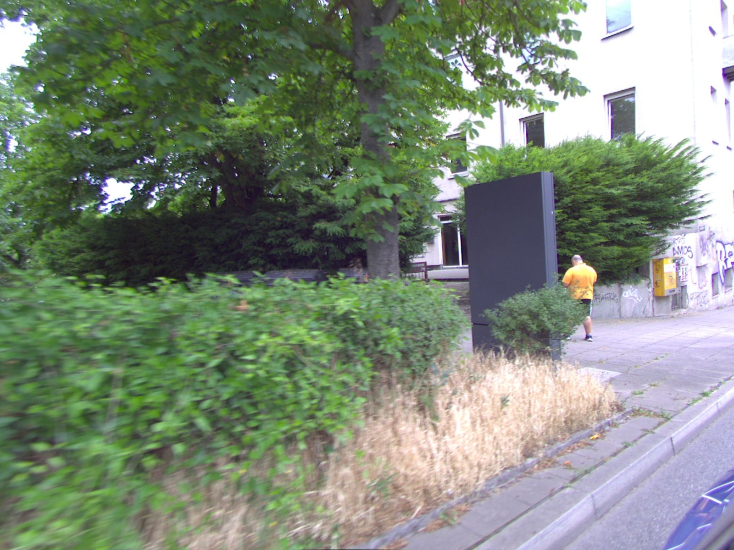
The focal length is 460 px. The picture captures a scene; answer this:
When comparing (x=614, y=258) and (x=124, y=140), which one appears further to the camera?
(x=614, y=258)

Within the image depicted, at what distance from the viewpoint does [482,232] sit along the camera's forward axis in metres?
6.45

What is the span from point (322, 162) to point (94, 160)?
725 cm

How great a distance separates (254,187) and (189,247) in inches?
132

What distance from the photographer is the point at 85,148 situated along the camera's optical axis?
9246mm

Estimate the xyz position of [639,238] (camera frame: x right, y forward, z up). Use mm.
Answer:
(6993, 11983, 908)

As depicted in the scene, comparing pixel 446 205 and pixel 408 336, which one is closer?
pixel 446 205

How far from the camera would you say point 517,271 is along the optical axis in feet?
20.1

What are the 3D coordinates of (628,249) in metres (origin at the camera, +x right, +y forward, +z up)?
(6.63, 11.82, 0.63)

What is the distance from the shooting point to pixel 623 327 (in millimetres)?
10389

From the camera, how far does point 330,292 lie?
2624 mm

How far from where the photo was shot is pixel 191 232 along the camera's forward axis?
1120 centimetres

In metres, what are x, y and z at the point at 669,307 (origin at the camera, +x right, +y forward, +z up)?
(8.73, 13.52, -0.90)

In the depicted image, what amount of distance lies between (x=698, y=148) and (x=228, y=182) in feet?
47.7

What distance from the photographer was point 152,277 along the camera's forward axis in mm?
12412

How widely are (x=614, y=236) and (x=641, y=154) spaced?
2300 millimetres

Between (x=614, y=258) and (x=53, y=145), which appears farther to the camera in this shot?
(x=614, y=258)

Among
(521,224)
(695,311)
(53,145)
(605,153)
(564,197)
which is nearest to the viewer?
(521,224)

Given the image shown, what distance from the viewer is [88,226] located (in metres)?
13.4

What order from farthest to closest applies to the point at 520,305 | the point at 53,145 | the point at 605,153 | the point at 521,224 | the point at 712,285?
the point at 712,285, the point at 605,153, the point at 53,145, the point at 521,224, the point at 520,305

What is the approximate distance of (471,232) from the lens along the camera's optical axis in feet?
21.6

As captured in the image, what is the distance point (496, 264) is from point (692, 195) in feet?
39.0

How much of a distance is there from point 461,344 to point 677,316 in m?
7.79
